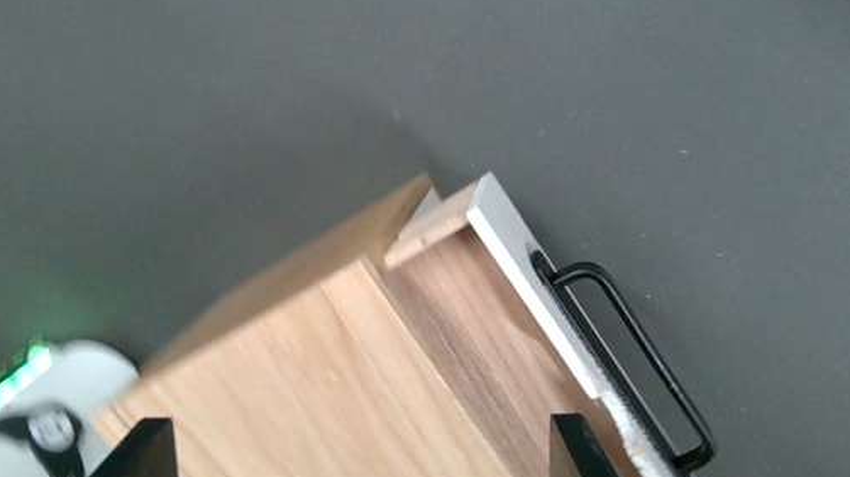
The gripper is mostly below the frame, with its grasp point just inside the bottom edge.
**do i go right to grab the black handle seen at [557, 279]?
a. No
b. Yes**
b.

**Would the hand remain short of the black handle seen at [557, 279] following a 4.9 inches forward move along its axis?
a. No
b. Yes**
b.

